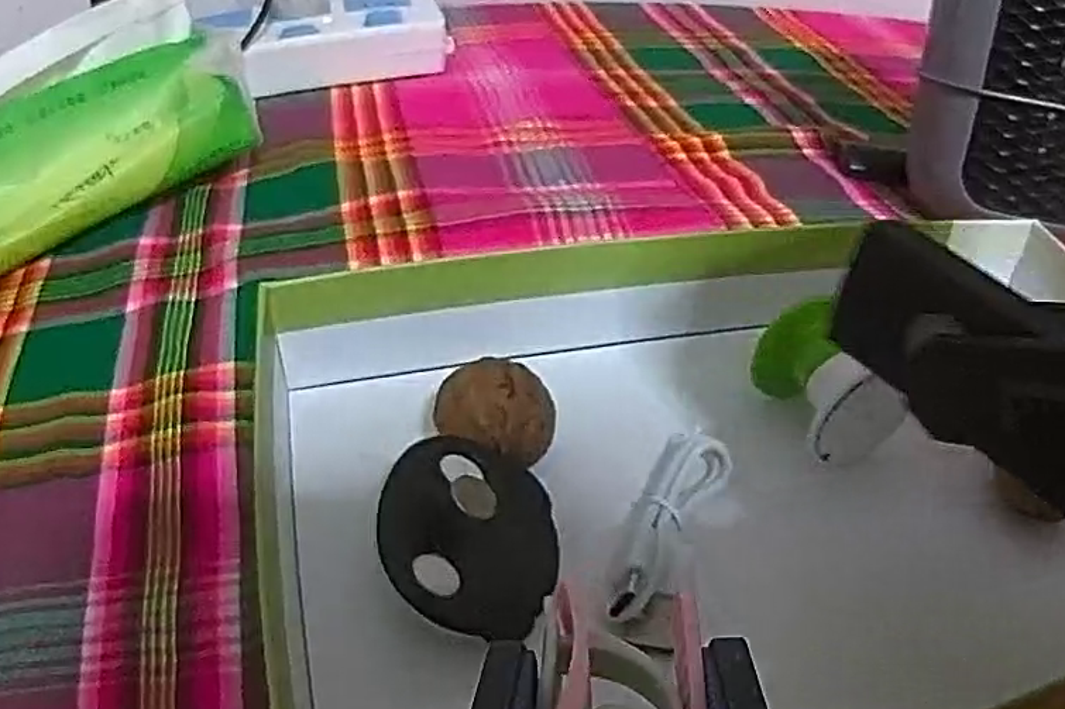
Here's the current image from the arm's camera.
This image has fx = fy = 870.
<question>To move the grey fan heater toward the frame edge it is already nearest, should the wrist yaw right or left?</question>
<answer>left</answer>
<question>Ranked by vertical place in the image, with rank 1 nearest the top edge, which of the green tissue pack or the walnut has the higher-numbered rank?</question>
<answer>the walnut</answer>
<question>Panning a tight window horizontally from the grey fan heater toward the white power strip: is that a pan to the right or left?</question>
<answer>left</answer>
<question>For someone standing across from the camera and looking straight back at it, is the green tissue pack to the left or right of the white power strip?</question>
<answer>right</answer>
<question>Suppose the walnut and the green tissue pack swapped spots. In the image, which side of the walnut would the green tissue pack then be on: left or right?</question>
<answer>right</answer>
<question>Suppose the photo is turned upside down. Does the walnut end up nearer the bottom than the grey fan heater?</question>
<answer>no</answer>
